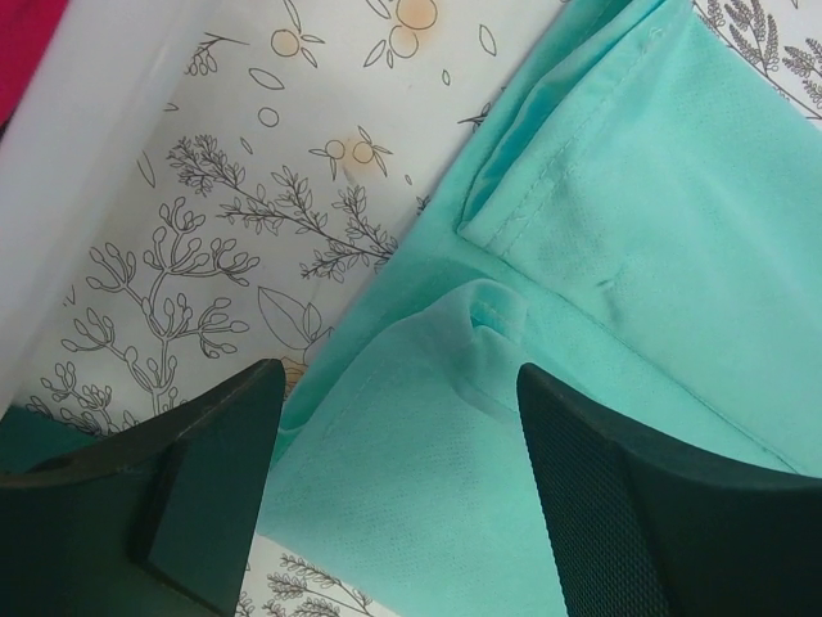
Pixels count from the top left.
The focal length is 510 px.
fingertip plane to the mint cloth at pixel (618,241) (cm)	5.0
the mint cloth at pixel (618,241) lateral offset from jaws (cm)	right 7.7
